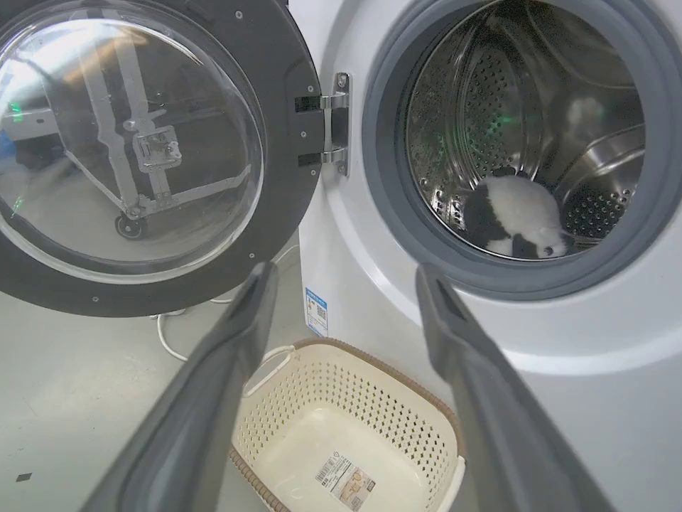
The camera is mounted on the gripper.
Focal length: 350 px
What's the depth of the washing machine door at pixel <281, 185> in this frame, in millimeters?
around 474 millimeters
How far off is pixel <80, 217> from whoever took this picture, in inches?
around 14.3 inches
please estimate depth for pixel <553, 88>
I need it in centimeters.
around 60.5 centimeters
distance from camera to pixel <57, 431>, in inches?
around 23.7 inches
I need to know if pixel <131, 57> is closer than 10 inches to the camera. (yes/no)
no
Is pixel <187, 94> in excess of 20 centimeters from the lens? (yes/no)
yes
